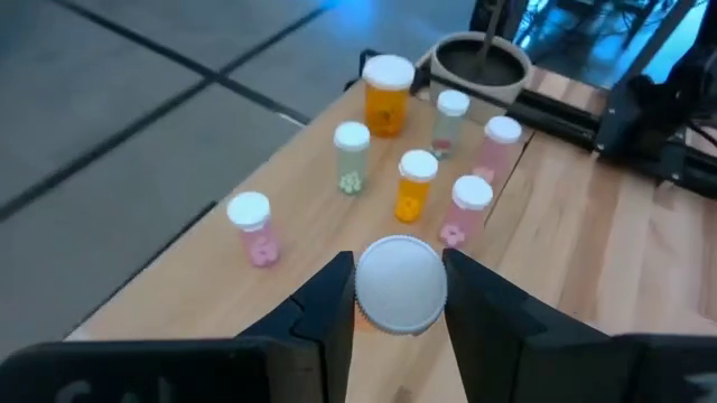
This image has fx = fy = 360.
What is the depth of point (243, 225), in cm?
22.8
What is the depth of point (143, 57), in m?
2.176
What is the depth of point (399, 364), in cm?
37.5
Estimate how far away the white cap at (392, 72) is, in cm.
31.9
